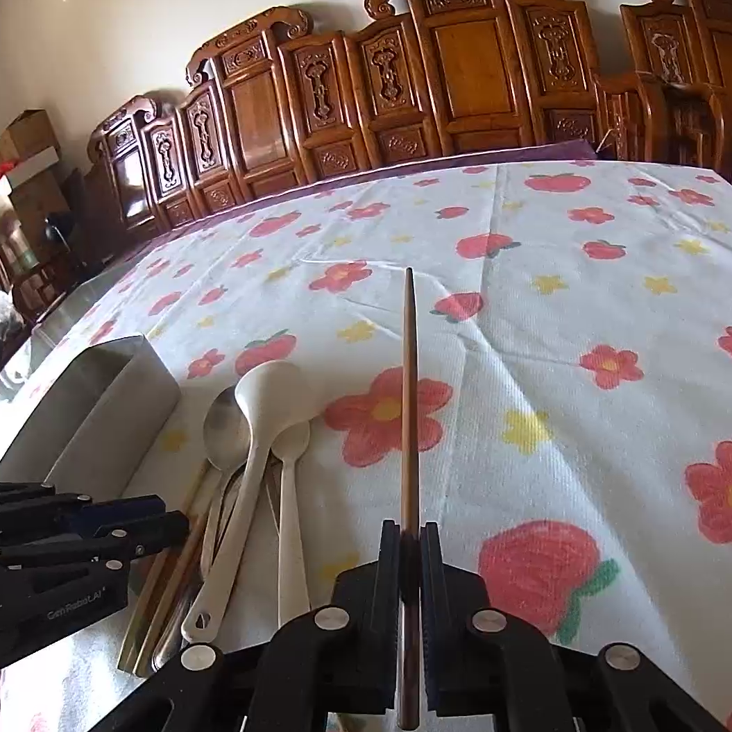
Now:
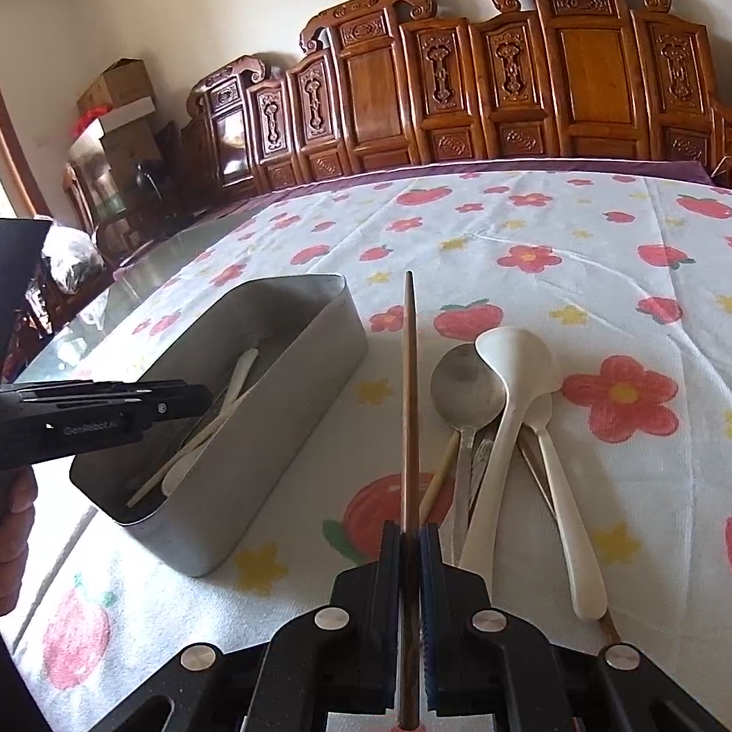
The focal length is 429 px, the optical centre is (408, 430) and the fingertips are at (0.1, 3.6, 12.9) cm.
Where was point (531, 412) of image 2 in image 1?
[281, 445]
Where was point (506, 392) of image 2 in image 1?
[251, 430]
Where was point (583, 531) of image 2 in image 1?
[300, 569]
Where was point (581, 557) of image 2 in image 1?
[294, 595]
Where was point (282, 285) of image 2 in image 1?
[113, 348]
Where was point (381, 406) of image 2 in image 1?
[179, 452]
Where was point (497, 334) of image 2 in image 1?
[255, 371]
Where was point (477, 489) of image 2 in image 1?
[223, 531]
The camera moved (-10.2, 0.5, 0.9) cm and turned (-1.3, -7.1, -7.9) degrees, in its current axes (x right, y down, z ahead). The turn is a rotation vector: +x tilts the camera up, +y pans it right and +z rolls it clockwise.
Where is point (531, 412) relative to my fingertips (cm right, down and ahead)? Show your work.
Match in image 1: (281, 445)
Lens distortion: small
Corrected for the turn = (281, 445) rotated by (1.3, 7.1, 7.9) degrees = (337, 421)
Disparity in x = 337 - 531 = -194 px
Pixels from centre = 337 - 408 = -71 px
Depth = (focal length * move right - pixels from centre * move ahead) / disparity = (429 * (-10.2) - (-71) * 0.9) / (-194) = (-4375.8 - (-63.9)) / (-194) = -4311.9 / (-194) = 22.2 cm
Right of the camera ≈ 6.6 cm
Down from the camera ≈ -1.0 cm
Offset = (right, down, depth) - fingertips = (6.6, -1.0, 22.2) - (0.1, 3.6, 12.9) = (6.5, -4.6, 9.3) cm
Between the fingers? no
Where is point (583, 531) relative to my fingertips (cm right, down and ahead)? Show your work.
Match in image 1: (300, 569)
Lens distortion: too large to triangulate
Estimated depth ≈ 16.5 cm
Right of the camera ≈ 7.3 cm
Down from the camera ≈ 4.2 cm
Offset = (right, down, depth) - fingertips = (7.3, 4.2, 16.5) - (0.1, 3.6, 12.9) = (7.2, 0.6, 3.6) cm
Between the fingers? no
